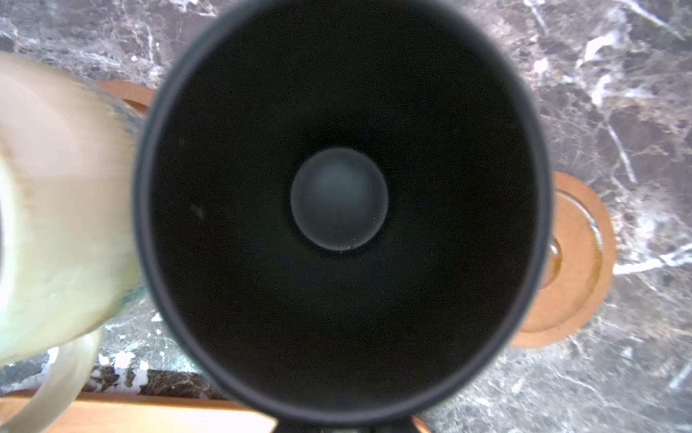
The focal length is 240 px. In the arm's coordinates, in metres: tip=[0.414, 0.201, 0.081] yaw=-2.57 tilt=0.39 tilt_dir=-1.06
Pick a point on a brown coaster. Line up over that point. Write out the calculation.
Brown coaster: pixel (577, 277)
Where the gripper would land: (338, 289)
Gap right in the image: about 0.158 m
Gap up in the image: about 0.008 m
Image right, in the arm's axes = (cos(yaw), sin(yaw)) = (cos(-2.57), sin(-2.57)) = (-0.841, -0.541)
Image up, in the arm's axes = (-sin(yaw), cos(yaw)) = (0.541, -0.841)
Move = gap right * image right + gap up * image up = 0.158 * (-0.841, -0.541) + 0.008 * (0.541, -0.841) = (-0.129, -0.092) m
Goal = tip + move = (0.414, 0.201) + (-0.129, -0.092) = (0.285, 0.109) m
Distance to move = sqrt((-0.129)^2 + (-0.092)^2) = 0.158 m
Already lined up (within 0.02 m)? 0.158 >= 0.02, so no
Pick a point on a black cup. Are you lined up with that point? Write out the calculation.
Black cup: pixel (340, 248)
Where the gripper would land: (338, 289)
Gap right in the image: about 0.000 m
Gap up in the image: about 0.028 m
Image right, in the arm's axes = (cos(yaw), sin(yaw)) = (cos(-2.57), sin(-2.57)) = (-0.841, -0.541)
Image up, in the arm's axes = (-sin(yaw), cos(yaw)) = (0.541, -0.841)
Move = gap right * image right + gap up * image up = 0.000 * (-0.841, -0.541) + 0.028 * (0.541, -0.841) = (0.015, -0.024) m
Goal = tip + move = (0.414, 0.201) + (0.015, -0.024) = (0.429, 0.177) m
Distance to move = sqrt(0.015^2 + (-0.024)^2) = 0.028 m
Lined up (within 0.02 m)? 0.028 >= 0.02, so no
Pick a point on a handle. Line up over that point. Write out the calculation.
Handle: pixel (70, 370)
Where the gripper would land: (338, 289)
Gap right in the image: about -0.124 m
Gap up in the image: about -0.017 m
Image right, in the arm's axes = (cos(yaw), sin(yaw)) = (cos(-2.57), sin(-2.57)) = (-0.841, -0.541)
Image up, in the arm's axes = (-sin(yaw), cos(yaw)) = (0.541, -0.841)
Move = gap right * image right + gap up * image up = -0.124 * (-0.841, -0.541) + (-0.017) * (0.541, -0.841) = (0.095, 0.081) m
Goal = tip + move = (0.414, 0.201) + (0.095, 0.081) = (0.509, 0.282) m
Distance to move = sqrt(0.095^2 + 0.081^2) = 0.125 m
Already lined up (within 0.02 m)? 0.125 >= 0.02, so no
